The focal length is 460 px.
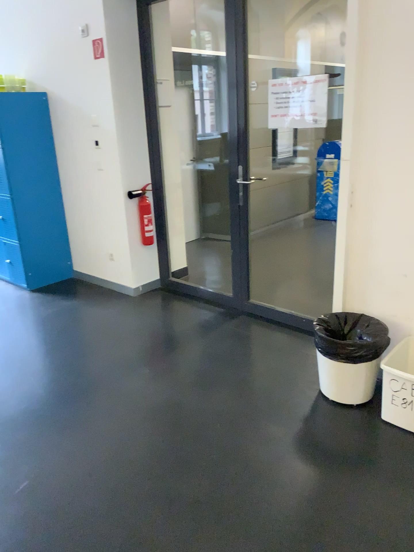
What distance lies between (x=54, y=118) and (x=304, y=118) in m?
2.42

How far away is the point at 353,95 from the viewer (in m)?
2.34

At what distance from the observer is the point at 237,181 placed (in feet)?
11.1

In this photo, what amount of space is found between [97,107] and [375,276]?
258 centimetres

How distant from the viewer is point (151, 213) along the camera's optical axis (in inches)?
158

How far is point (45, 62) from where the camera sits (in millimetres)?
4055

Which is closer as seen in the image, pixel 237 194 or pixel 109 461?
pixel 109 461

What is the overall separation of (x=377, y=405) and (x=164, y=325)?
1656mm

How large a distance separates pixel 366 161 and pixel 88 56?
8.06 ft

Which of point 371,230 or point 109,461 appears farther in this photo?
point 371,230

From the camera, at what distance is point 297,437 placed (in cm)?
219

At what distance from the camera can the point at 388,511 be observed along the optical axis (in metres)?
1.77

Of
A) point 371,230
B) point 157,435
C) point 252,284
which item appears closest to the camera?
point 157,435

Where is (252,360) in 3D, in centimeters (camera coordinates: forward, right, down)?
(291, 29, 57)

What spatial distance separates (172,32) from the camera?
4.47 meters

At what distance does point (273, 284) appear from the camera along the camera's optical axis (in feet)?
13.4

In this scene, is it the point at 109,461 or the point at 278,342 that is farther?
the point at 278,342

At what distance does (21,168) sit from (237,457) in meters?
3.15

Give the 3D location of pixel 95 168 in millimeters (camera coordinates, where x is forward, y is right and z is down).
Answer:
(3988, -966, -884)

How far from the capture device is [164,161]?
3992mm

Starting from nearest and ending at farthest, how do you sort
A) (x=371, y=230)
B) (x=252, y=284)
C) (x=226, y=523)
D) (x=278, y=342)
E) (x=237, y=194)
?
(x=226, y=523) → (x=371, y=230) → (x=278, y=342) → (x=237, y=194) → (x=252, y=284)

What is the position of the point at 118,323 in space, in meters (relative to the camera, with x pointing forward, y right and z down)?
(3.53, -0.67, 0.41)

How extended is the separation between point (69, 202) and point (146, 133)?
3.63 feet
